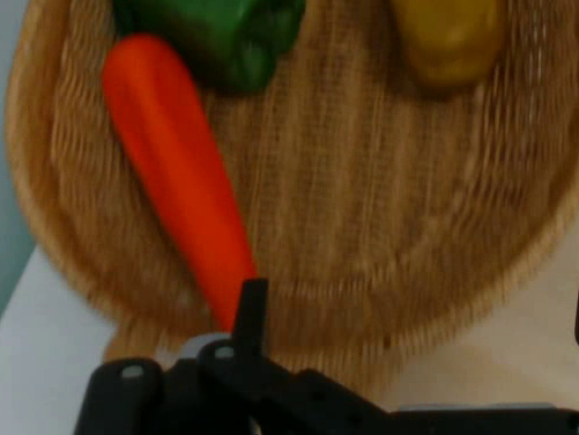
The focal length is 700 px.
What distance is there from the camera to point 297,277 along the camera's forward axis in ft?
1.12

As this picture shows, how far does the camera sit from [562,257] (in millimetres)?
332

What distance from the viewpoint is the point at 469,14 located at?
0.32 metres

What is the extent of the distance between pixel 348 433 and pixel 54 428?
27.3 centimetres

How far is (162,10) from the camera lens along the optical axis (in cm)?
34.1

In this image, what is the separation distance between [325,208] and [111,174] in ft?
0.36

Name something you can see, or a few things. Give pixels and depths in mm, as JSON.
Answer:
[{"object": "wicker basket", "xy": [539, 228], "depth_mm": 294}, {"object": "green pepper", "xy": [209, 2], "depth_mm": 331}]

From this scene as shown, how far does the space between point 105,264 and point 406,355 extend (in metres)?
0.15

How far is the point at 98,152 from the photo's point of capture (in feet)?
1.19

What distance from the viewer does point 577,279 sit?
0.33m

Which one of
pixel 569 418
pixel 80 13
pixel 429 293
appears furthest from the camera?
pixel 80 13

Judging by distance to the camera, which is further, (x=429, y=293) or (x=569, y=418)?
(x=429, y=293)

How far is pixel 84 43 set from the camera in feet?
1.20

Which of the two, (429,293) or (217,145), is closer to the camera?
(429,293)

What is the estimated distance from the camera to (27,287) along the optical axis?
366 millimetres

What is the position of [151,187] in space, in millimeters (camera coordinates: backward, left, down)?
(-326, 64, -14)

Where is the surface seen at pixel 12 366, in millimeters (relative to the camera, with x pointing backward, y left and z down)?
(-353, 137, 74)

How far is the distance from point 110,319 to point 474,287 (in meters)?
0.16
